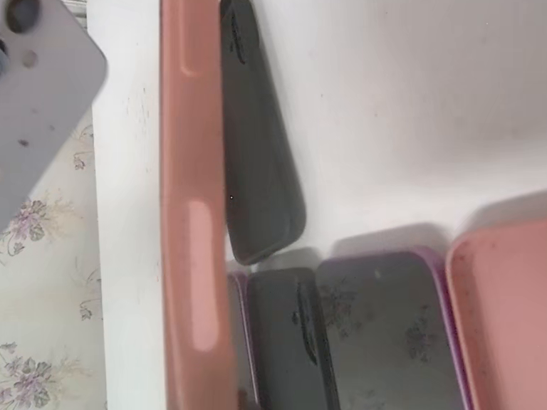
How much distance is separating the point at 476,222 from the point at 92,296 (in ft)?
2.347

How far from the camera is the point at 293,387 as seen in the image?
0.875 ft

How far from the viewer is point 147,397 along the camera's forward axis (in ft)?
1.742

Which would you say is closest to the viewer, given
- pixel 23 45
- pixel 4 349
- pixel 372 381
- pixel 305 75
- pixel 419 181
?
pixel 23 45

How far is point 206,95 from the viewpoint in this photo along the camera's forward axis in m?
0.083

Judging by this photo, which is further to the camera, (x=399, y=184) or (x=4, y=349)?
(x=4, y=349)

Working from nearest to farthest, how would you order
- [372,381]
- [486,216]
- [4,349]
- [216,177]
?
[216,177] < [486,216] < [372,381] < [4,349]

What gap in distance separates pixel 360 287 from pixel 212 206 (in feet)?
0.451

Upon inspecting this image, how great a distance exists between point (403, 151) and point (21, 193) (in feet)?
0.493

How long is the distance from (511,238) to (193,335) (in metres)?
0.120

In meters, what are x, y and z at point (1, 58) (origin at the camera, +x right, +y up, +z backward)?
(-0.087, 0.044, -0.140)

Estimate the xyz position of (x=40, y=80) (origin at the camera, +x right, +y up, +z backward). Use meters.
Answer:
(-0.083, 0.041, -0.157)

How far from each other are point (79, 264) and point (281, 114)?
0.614 m

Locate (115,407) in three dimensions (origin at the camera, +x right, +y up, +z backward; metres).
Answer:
(-0.221, -0.258, -0.665)

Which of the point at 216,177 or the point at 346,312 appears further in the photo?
the point at 346,312

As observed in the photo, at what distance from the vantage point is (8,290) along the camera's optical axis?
0.711 m

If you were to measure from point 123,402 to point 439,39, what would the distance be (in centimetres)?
58.9

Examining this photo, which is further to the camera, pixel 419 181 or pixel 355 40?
pixel 355 40

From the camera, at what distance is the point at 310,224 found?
25.1 centimetres

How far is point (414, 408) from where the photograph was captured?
19.5 centimetres

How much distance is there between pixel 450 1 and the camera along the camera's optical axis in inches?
6.77

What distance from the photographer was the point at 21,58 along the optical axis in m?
0.146

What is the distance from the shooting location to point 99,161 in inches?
27.30
